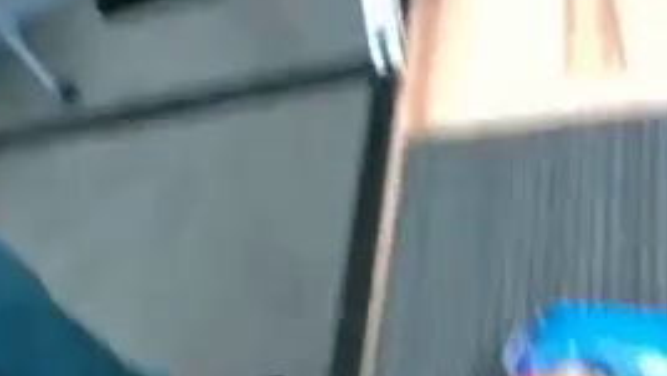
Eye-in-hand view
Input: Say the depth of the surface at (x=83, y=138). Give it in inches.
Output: 80.0 in
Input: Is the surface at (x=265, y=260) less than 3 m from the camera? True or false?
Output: true
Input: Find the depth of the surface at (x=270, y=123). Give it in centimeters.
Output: 177.6 cm
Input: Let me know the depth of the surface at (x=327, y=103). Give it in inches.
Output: 68.4 in
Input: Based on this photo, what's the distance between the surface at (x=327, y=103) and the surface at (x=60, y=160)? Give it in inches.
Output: 29.2 in
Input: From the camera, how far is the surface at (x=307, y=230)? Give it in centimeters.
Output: 156.8 cm
